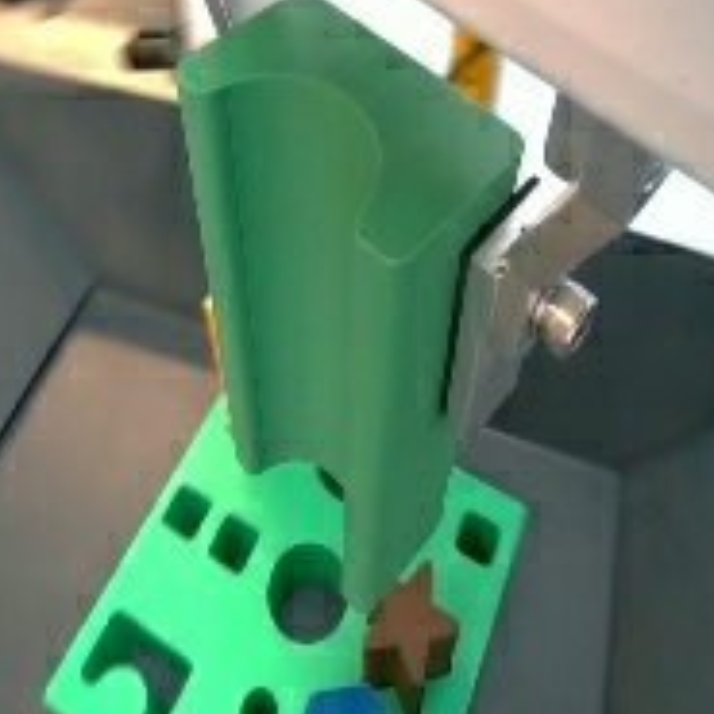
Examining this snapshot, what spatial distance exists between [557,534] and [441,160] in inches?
15.60

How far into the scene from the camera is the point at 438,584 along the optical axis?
1.266 feet

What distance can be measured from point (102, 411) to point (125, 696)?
0.214m

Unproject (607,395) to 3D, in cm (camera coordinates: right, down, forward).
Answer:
(18.8, 2.2, 45.5)

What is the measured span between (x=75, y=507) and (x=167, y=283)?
16.9cm

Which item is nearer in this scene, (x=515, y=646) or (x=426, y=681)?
(x=426, y=681)

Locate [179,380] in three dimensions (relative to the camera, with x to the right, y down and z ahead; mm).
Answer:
(-156, 16, 526)

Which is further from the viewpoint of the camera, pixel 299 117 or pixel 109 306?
pixel 109 306

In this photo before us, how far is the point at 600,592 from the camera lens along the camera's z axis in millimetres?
436

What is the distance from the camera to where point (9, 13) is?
53.68 inches

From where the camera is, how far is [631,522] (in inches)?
17.81

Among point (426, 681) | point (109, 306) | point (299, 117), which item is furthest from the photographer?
point (109, 306)

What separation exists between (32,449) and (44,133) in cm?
20.3

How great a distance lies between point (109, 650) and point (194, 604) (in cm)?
6.2

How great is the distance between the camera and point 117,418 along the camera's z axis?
0.505 m

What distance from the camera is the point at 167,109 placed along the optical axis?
1.546 feet

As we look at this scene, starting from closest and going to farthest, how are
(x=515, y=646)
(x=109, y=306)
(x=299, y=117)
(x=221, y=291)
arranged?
(x=299, y=117), (x=221, y=291), (x=515, y=646), (x=109, y=306)

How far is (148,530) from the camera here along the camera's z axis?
0.401 metres

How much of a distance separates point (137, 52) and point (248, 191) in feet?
1.449

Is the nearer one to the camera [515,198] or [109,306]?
[515,198]

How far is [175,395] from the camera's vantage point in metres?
0.517

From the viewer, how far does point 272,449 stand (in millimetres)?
187

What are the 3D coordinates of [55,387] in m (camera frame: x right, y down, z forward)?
(-0.263, 0.020, 0.518)
